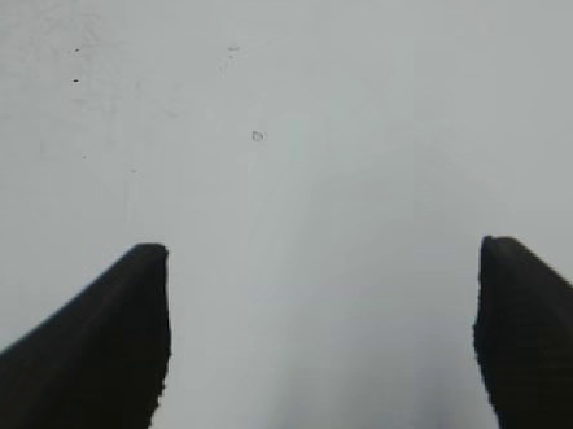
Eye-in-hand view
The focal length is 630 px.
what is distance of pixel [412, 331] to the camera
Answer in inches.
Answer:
Roughly 13.5 inches
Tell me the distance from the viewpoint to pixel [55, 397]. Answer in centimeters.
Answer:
Roughly 7.7 centimeters
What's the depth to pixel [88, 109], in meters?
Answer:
Roughly 0.428 meters
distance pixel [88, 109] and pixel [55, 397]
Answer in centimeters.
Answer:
Roughly 37.7 centimeters
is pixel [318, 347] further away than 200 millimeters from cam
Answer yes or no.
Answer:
Yes
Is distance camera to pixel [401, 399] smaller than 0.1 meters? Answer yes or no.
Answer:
No
